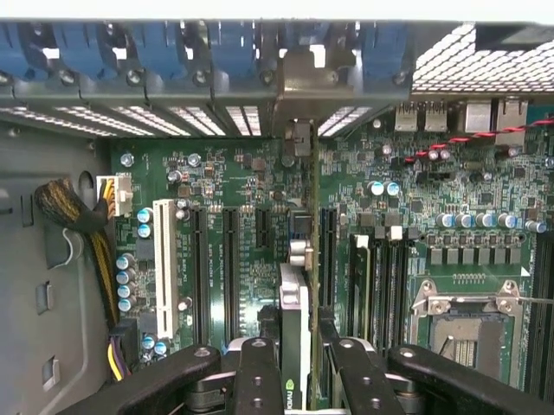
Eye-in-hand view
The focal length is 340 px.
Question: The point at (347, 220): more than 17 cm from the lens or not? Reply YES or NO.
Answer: YES

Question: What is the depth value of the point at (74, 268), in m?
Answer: roughly 0.186 m

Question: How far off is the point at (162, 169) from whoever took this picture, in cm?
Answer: roughly 21.4 cm

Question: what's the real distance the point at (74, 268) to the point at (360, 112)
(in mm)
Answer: roughly 169 mm

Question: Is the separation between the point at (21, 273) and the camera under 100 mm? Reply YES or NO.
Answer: NO

